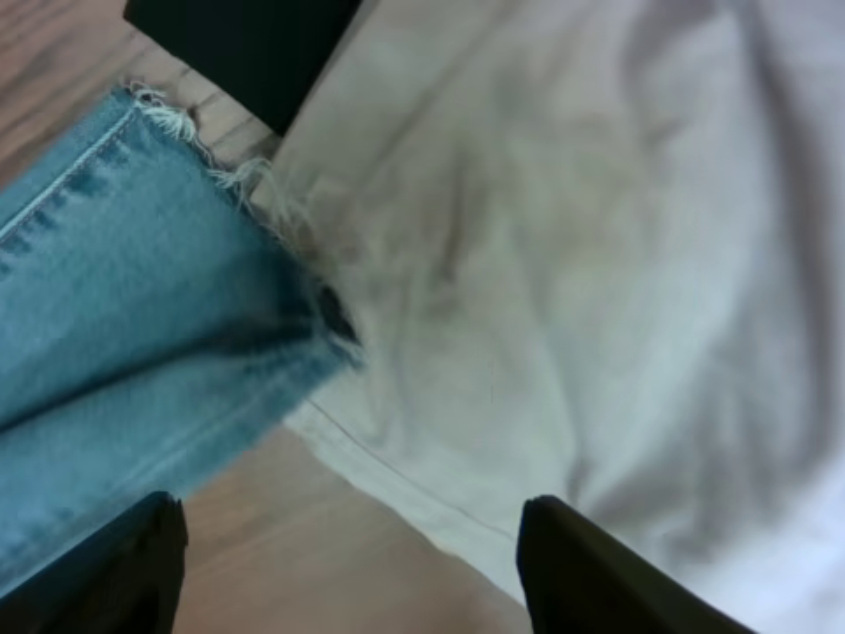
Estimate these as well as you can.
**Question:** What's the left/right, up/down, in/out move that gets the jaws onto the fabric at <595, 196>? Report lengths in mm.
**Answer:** right: 75, up: 32, forward: 103

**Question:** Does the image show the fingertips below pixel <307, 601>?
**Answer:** no

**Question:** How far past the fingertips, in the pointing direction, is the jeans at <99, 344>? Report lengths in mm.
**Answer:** 117

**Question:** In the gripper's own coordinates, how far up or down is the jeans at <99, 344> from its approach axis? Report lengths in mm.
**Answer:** down: 28

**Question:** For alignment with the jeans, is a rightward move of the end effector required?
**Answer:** no

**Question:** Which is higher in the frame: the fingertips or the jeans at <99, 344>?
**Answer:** the jeans at <99, 344>

